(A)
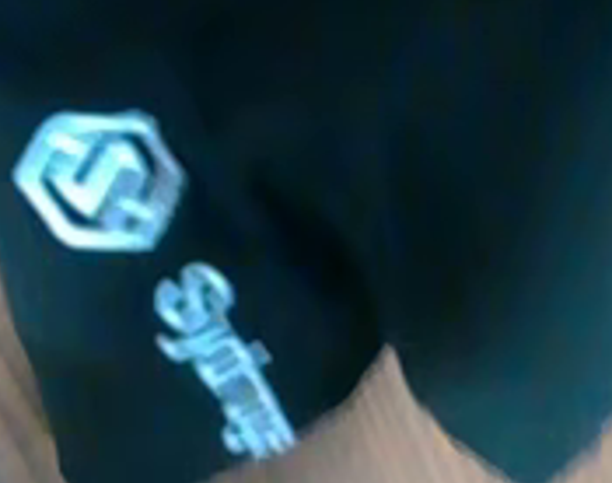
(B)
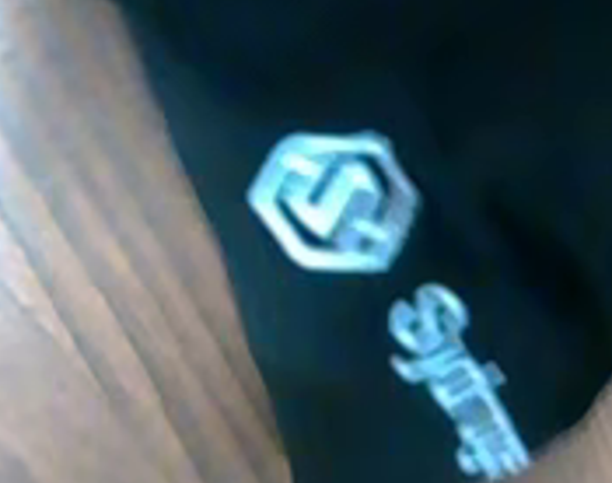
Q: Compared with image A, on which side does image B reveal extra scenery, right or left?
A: left
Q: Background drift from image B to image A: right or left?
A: left
